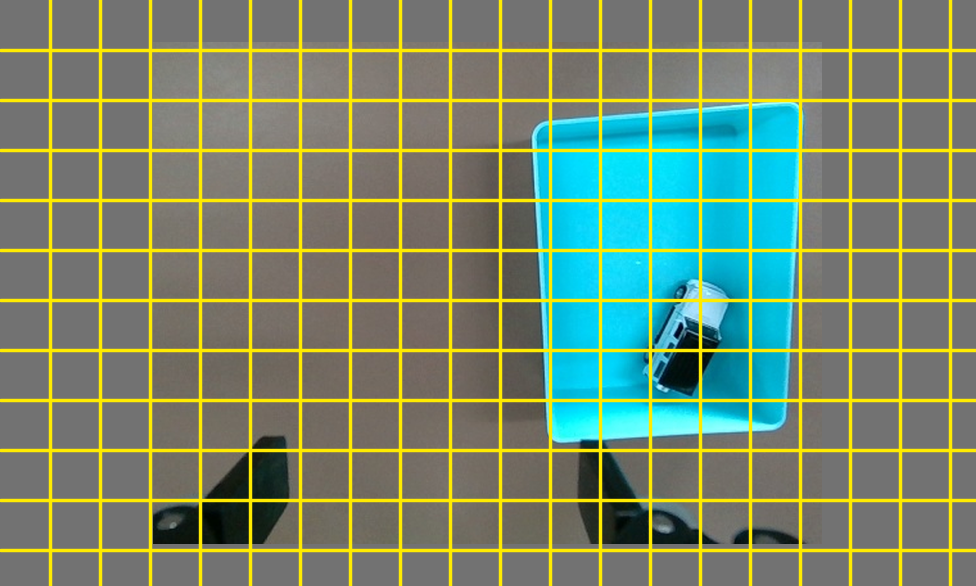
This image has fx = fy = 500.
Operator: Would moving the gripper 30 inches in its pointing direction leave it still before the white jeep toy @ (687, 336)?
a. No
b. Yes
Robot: a
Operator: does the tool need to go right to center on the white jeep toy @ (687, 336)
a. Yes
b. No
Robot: a
